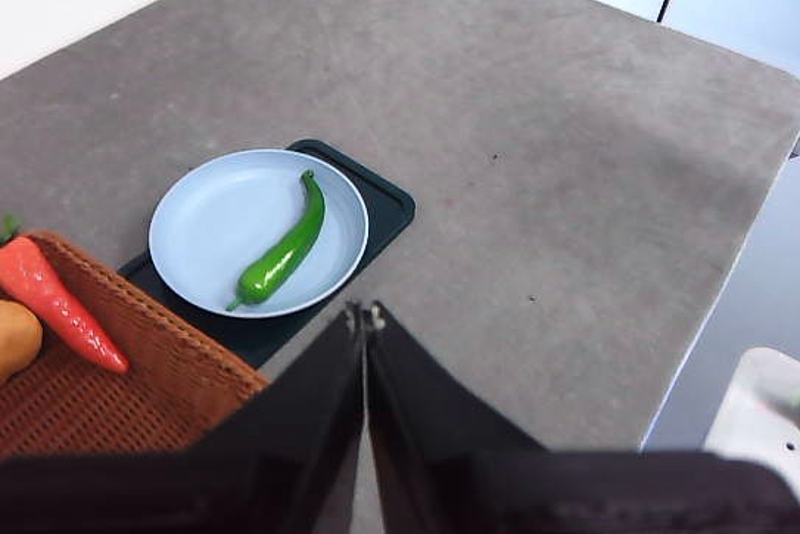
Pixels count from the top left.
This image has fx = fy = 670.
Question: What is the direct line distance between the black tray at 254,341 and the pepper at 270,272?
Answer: 2.5 inches.

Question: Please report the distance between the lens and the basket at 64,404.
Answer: 20.1 inches.

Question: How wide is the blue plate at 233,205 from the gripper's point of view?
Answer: 8.0 inches.

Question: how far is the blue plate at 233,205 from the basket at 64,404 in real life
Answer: 9.4 inches.

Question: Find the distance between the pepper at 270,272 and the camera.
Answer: 23.6 inches.

